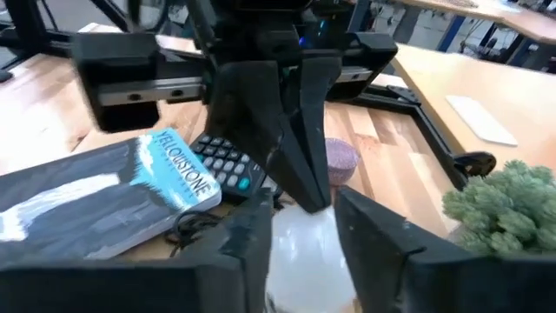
Determine whether the gripper is lined up with the purple disc to a tolerance of 43 mm.
A. Yes
B. No
=> B
How far do the arm's fingertips sit from the calculator?
A. 229 mm
B. 463 mm
C. 936 mm
=> A
How should the jaws travel relative to themselves to get to the potted plant?
A. left 180 mm, up 67 mm and forward 110 mm
B. left 180 mm, down 67 mm and forward 110 mm
C. right 180 mm, down 67 mm and forward 110 mm
D. right 180 mm, up 67 mm and forward 110 mm
=> C
Looking down the gripper's axis, how far ahead of the tips is the purple disc?
A. 955 mm
B. 255 mm
C. 493 mm
D. 1849 mm
=> B
